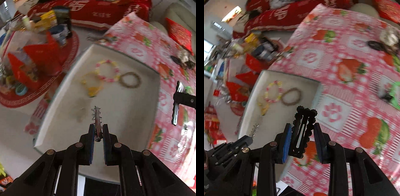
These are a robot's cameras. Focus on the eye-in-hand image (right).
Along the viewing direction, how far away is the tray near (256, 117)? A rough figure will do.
28 centimeters
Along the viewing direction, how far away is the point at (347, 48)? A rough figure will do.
24 centimeters
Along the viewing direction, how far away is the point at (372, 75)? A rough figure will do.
19 centimeters
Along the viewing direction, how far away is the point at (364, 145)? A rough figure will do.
16 centimeters
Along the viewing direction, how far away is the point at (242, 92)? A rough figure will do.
49 centimeters
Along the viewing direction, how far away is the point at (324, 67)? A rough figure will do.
25 centimeters
